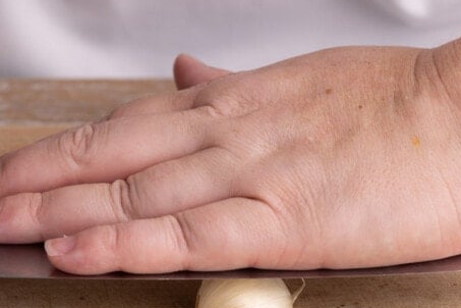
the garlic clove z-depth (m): 0.486
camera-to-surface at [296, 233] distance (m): 0.495
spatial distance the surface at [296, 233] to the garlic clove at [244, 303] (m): 0.026
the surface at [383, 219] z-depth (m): 0.496
